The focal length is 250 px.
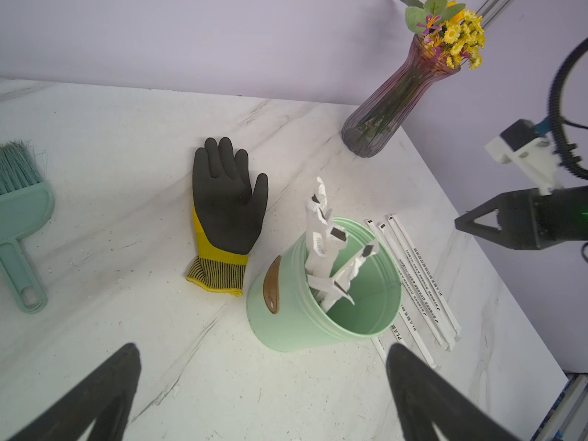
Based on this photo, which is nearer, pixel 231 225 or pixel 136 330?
pixel 136 330

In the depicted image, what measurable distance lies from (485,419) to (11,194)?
16.27 inches

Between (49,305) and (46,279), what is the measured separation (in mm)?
27

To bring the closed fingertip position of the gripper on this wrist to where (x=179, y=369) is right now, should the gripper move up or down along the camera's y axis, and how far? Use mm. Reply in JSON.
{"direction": "down", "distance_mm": 105}

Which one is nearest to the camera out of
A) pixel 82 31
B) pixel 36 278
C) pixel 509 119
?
pixel 36 278

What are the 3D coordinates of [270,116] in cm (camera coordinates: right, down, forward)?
(-5.2, -20.6, 51.8)

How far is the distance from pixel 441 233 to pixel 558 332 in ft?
1.05

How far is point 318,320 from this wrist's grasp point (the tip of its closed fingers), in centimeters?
11.2

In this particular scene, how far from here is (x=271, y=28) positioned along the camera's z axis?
443 mm

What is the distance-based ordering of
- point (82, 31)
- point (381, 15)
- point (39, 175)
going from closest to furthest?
point (39, 175) → point (82, 31) → point (381, 15)

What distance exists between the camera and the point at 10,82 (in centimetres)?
30.0

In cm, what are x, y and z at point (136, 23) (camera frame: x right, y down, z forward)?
(-23.8, -27.8, 34.3)

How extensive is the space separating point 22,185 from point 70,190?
46 millimetres

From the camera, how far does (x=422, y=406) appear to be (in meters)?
0.08

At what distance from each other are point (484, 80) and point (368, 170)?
1.174 feet

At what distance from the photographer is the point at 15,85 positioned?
0.30 m

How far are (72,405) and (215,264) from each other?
0.863 ft

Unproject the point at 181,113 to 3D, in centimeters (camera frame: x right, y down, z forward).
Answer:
(-19.9, -17.6, 41.3)

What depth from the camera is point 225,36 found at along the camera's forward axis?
1.372 feet

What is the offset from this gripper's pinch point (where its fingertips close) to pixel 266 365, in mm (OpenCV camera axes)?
(-24, 118, 211)

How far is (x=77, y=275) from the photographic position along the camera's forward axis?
0.25 meters

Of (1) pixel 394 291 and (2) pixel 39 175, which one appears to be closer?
(1) pixel 394 291

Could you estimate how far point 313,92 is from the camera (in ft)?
2.02

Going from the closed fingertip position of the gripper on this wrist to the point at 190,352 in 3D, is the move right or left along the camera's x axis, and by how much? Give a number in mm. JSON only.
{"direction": "left", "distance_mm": 108}

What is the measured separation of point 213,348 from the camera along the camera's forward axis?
286 mm

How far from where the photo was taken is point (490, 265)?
25.00 inches

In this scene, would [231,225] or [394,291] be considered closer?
[394,291]
